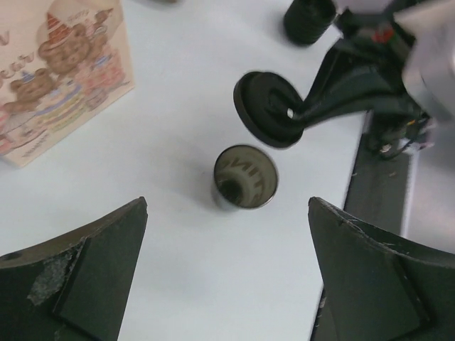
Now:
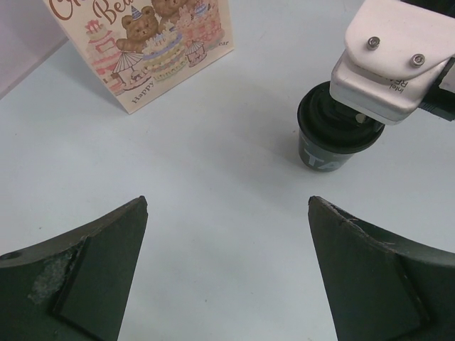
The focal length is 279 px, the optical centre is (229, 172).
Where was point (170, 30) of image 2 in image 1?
[68, 84]
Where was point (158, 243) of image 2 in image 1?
hidden
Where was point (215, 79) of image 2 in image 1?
[119, 121]
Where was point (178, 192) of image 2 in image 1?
hidden
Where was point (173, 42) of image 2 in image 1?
[71, 94]
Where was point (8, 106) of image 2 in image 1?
out of view
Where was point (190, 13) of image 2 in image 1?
[89, 66]
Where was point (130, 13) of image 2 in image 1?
[20, 77]
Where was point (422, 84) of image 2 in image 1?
moved
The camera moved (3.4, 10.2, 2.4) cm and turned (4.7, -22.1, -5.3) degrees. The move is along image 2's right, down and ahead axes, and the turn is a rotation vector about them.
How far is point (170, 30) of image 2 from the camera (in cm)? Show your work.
In image 1: (68, 84)
Lens distortion: small
Corrected for the turn = (68, 84) rotated by (-4.7, 22.1, 5.3) degrees = (198, 110)
Disparity in y = 110 - 30 = 80 px
Pixels from centre = 110 - 172 = -62 px
Depth = (focal length × move down - pixels from centre × move ahead) / disparity = (279 × 10.2 - (-62) × 2.4) / 80 = (2845.8 - (-148.8)) / 80 = 2994.6 / 80 = 37.4 cm
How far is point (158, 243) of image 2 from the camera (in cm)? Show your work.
In image 1: hidden, so can't triangulate
Depth by eye ≈ 36.0 cm
